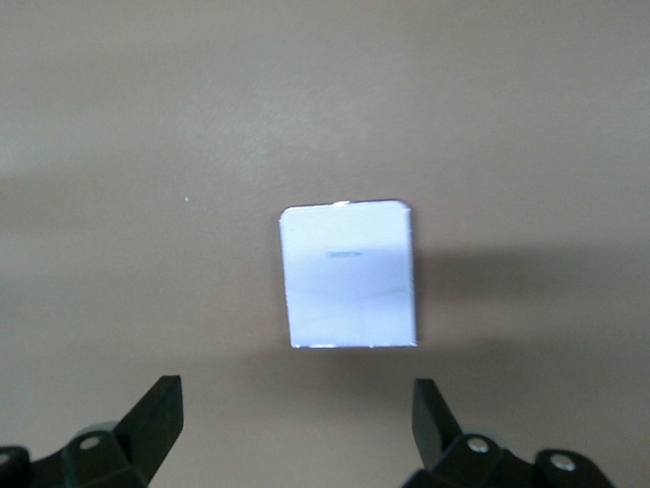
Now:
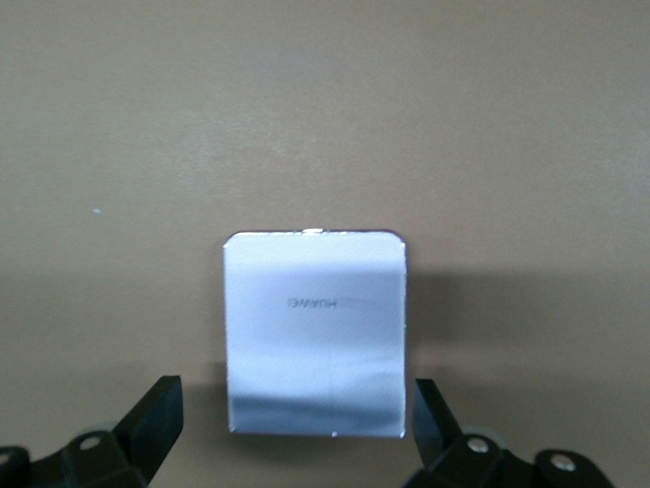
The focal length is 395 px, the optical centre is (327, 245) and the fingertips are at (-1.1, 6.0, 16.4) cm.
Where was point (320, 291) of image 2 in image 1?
[349, 245]
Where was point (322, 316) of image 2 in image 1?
[352, 264]
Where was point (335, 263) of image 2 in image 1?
[359, 225]
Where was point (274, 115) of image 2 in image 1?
[308, 119]
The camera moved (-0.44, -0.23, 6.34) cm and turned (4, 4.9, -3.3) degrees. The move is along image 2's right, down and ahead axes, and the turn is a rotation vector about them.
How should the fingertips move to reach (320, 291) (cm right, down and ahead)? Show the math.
In image 1: (349, 245)
Lens distortion: small
Corrected for the turn = (349, 245) rotated by (-4, -4.9, 3.3) degrees = (314, 273)
Shift in y = 273 − 291 = -18 px
Pixels from centre = 273 − 245 = 28 px
Depth = (focal length × move down − pixels from centre × move ahead) / shift = (395 × (-0.23) − 28 × 6.34) / (-18) = (-90.85 − 177.52) / (-18) = -268.37 / (-18) = 14.9 cm
Right of the camera = (x − centre x) × depth / focal length = (320 − 327) × 14.9 / 395 = -0.3 cm
Down from the camera = (y − centre y) × depth / focal length = (291 − 245) × 14.9 / 395 = 1.7 cm
Offset = (right, down, depth) − fingertips = (-0.3, 1.7, 14.9) − (-1.1, 6.0, 16.4) = (0.8, -4.3, -1.5) cm
Between the fingers? no
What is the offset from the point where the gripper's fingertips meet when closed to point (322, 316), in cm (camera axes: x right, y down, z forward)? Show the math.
In image 1: (352, 264)
Lens distortion: small
Corrected for the turn = (352, 264) rotated by (-4, -4.9, 3.3) degrees = (316, 292)
Shift in y = 292 − 316 = -24 px
Pixels from centre = 292 − 245 = 47 px
Depth = (focal length × move down − pixels from centre × move ahead) / shift = (395 × (-0.23) − 47 × 6.34) / (-24) = (-90.85 − 297.98) / (-24) = -388.83 / (-24) = 16.2 cm
Right of the camera = (x − centre x) × depth / focal length = (322 − 327) × 16.2 / 395 = -0.2 cm
Down from the camera = (y − centre y) × depth / focal length = (316 − 245) × 16.2 / 395 = 2.9 cm
Offset = (right, down, depth) − fingertips = (-0.2, 2.9, 16.2) − (-1.1, 6.0, 16.4) = (0.9, -3.1, -0.2) cm
Between the fingers? no
